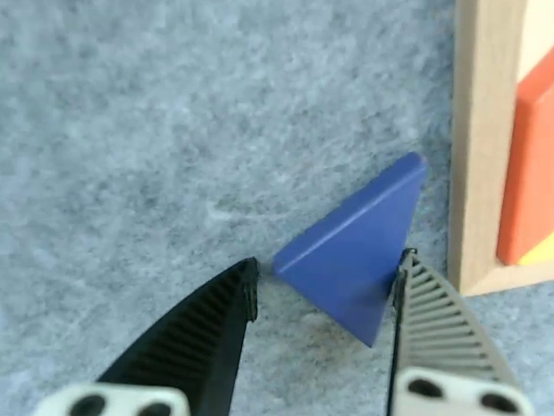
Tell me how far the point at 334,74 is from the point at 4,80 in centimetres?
7.0

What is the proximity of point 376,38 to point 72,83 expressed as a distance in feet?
0.215

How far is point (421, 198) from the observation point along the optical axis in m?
0.109

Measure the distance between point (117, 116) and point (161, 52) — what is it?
18 millimetres

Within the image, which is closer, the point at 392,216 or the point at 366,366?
the point at 392,216

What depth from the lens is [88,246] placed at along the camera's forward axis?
10.9 centimetres

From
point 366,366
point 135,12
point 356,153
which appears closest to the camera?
point 135,12

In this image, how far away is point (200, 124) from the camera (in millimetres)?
94

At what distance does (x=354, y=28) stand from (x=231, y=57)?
0.027 metres

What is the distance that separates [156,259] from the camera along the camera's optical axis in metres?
0.114

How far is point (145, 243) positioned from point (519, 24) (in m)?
0.100

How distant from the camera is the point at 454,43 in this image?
0.290 ft

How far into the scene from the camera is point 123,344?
0.131 meters

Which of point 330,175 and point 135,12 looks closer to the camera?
point 135,12

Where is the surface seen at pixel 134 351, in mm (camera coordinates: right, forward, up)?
(-31, 87, -31)

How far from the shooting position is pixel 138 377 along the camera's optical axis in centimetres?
8.1

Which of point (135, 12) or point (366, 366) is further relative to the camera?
point (366, 366)

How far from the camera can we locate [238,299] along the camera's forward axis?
0.109 meters

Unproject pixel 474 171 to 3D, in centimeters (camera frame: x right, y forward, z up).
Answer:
(4.7, 9.6, 0.9)

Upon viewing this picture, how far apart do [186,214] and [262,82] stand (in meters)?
0.040

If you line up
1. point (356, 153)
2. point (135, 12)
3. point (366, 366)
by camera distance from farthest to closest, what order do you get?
point (366, 366)
point (356, 153)
point (135, 12)

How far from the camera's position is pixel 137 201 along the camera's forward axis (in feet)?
0.338

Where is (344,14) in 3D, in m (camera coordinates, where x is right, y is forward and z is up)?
(0.014, 0.084, 0.040)
